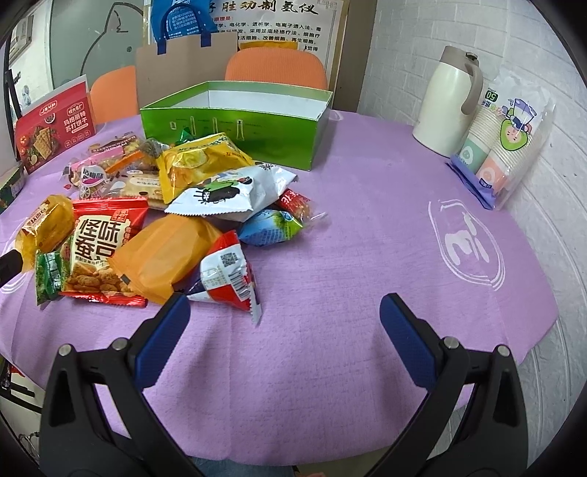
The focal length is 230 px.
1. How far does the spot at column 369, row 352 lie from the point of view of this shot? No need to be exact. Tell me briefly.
Roughly 13 cm.
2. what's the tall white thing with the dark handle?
It's a jug or thermos-style pitcher.
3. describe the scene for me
A robot gripper with two dark fingers is over a purple-topped table with rounded corners. Colorful packets are heaped on the left near an open green box, and a white jug stands on the right. Orange chairs and a board with Chinese writing are in the background.
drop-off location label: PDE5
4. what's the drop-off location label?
The drop-off location label is PDE5.
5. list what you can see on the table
There's a pile of snack-style packets and wrappers, a green box with a white inside, a white jug, and a clear plastic bag with printed packaging in it.
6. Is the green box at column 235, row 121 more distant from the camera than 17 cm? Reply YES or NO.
YES
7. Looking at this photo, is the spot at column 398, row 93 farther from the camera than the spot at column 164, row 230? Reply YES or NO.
YES
